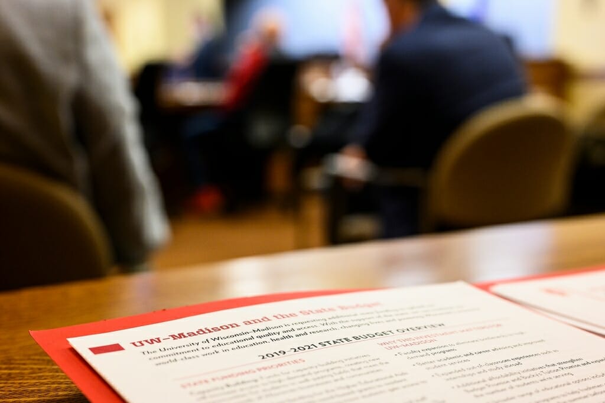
Please estimate the real-world length of the dark chair at <481, 171>, taking its longest visible dimension. No need to be exact. Reply in plain English. -> At its longest, the dark chair at <481, 171> measures roughly 82 cm.
camera to the dark chair at <481, 171> distance pls
No need to be exact. Reply in plain English. -> The camera is separated from the dark chair at <481, 171> by 341 cm.
